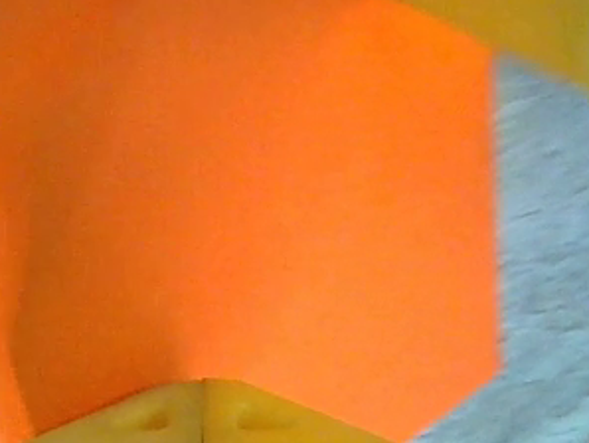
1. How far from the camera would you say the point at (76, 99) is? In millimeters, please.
About 88 mm.
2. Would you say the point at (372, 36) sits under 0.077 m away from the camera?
No.
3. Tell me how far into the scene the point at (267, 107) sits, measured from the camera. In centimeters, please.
About 10.8 cm.
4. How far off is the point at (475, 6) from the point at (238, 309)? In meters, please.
About 0.053 m.
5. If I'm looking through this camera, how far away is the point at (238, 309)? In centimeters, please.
About 11.5 cm.
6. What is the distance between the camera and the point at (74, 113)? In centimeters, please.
About 8.9 cm.
